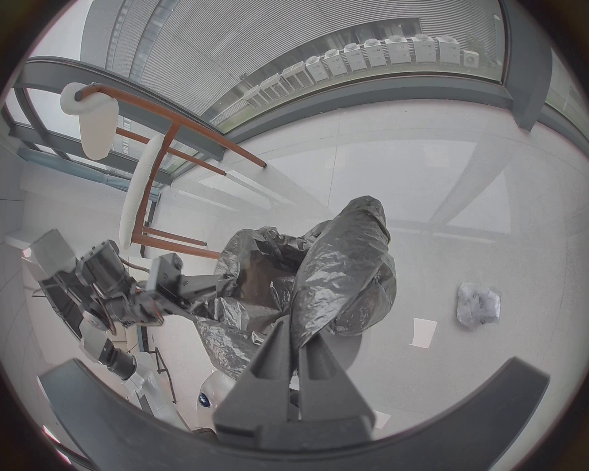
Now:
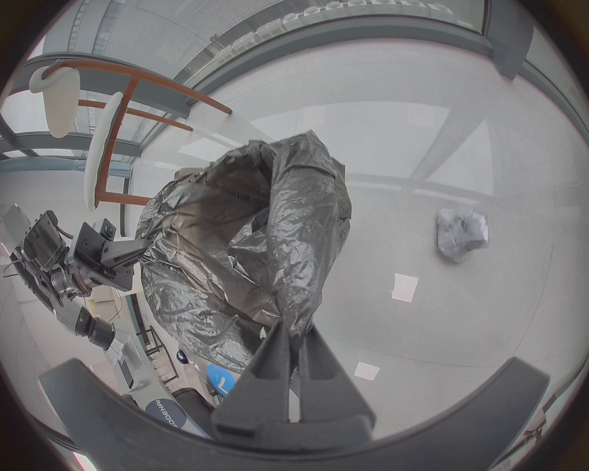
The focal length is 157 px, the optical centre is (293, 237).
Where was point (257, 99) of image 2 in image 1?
[293, 155]
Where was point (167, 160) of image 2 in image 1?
[199, 193]
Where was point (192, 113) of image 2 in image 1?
[226, 157]
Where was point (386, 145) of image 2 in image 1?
[416, 218]
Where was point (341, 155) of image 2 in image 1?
hidden
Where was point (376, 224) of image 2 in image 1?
[402, 293]
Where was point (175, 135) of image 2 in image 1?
[209, 174]
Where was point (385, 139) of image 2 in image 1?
[416, 211]
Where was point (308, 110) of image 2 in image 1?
[344, 175]
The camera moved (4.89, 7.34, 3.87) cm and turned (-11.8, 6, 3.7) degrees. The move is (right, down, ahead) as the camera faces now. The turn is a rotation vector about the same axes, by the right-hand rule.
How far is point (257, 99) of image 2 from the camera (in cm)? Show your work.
Same point in image 1: (293, 155)
Lens distortion: too large to triangulate
Depth ≈ 43.8 cm
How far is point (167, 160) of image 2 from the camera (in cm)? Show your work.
Same point in image 1: (199, 193)
Lens distortion: too large to triangulate
Depth ≈ 83.5 cm
